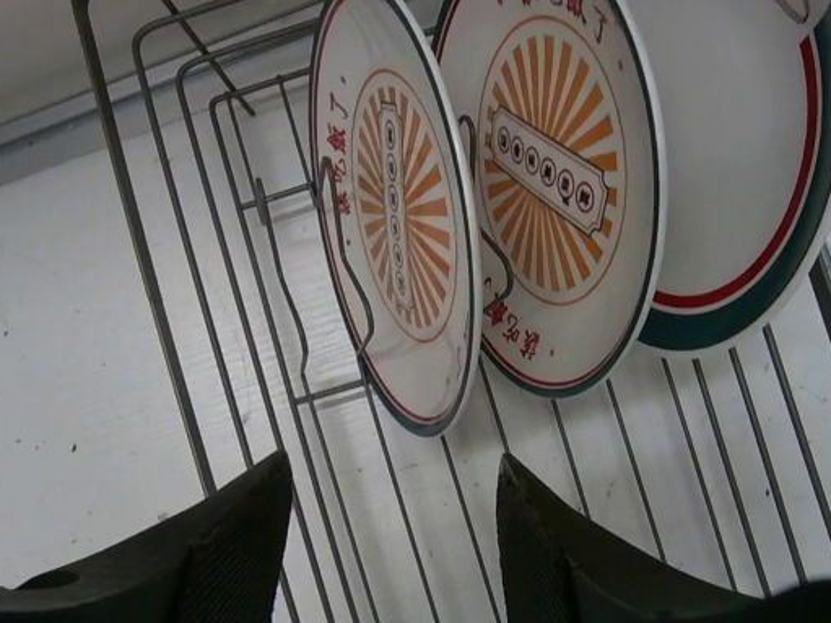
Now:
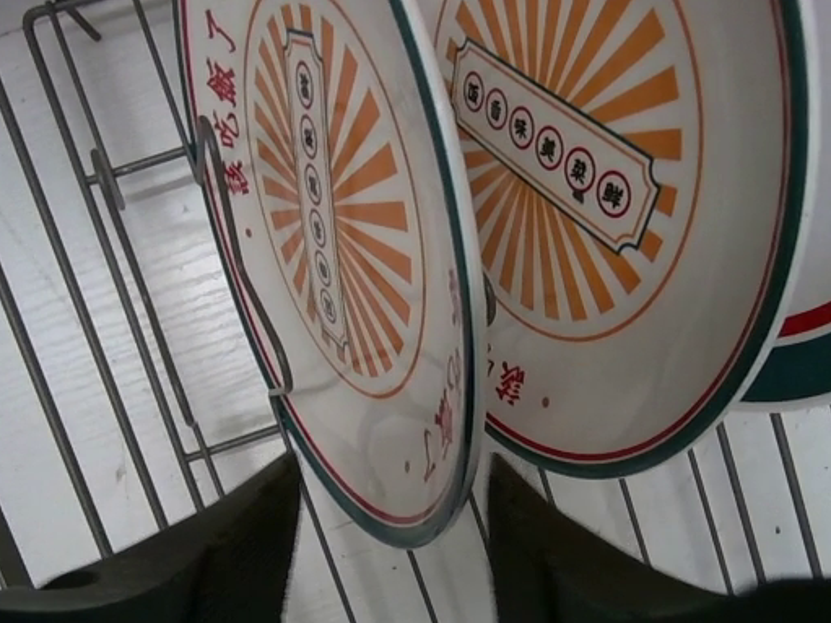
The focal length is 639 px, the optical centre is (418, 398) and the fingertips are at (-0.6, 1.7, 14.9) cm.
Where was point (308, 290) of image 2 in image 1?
[387, 275]
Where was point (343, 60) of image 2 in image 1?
[412, 118]
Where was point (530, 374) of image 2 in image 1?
[543, 335]
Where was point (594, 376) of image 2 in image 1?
[579, 327]
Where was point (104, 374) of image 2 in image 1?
[250, 343]
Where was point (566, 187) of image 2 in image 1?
[559, 197]
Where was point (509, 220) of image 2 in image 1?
[527, 223]
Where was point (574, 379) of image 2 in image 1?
[568, 332]
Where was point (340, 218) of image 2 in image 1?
[409, 217]
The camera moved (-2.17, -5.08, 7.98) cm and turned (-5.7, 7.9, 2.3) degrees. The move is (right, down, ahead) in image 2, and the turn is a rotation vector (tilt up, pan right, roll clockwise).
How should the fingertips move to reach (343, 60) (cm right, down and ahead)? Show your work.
In image 1: (412, 118)
Lens distortion: small
With the camera's turn undone = (412, 118) rotated by (5.7, -7.9, -2.3) degrees = (307, 37)
Parallax in x = 307 - 343 = -36 px
Pixels from centre = 307 - 418 = -111 px
Depth = (focal length × move right - pixels from centre × move ahead) / parallax = (639 × (-2.17) - (-111) × 7.98) / (-36) = (-1386.63 - (-885.78)) / (-36) = -500.85 / (-36) = 13.9 cm
Right of the camera = (x - centre x) × depth / focal length = (343 - 418) × 13.9 / 639 = -1.6 cm
Down from the camera = (y - centre y) × depth / focal length = (60 - 398) × 13.9 / 639 = -7.4 cm
From the fingertips = (right, down, depth) - fingertips = (-1.6, -7.4, 13.9) - (-0.6, 1.7, 14.9) = (-1.0, -9.1, -1.0) cm
Is that point where the fingertips would close? no
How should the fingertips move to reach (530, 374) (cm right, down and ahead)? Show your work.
In image 1: (543, 335)
Lens distortion: small
With the camera's turn undone = (543, 335) rotated by (5.7, -7.9, -2.3) degrees = (451, 268)
Parallax in y = 268 - 374 = -106 px
Pixels from centre = 268 - 398 = -130 px
Depth = (focal length × move down - pixels from centre × move ahead) / parallax = (639 × (-5.08) - (-130) × 7.98) / (-106) = (-3246.12 - (-1037.4)) / (-106) = -2208.72 / (-106) = 20.8 cm
Right of the camera = (x - centre x) × depth / focal length = (530 - 418) × 20.8 / 639 = 3.6 cm
Down from the camera = (y - centre y) × depth / focal length = (374 - 398) × 20.8 / 639 = -0.8 cm
From the fingertips = (right, down, depth) - fingertips = (3.6, -0.8, 20.8) - (-0.6, 1.7, 14.9) = (4.2, -2.5, 5.9) cm
Is that point where the fingertips would close? no
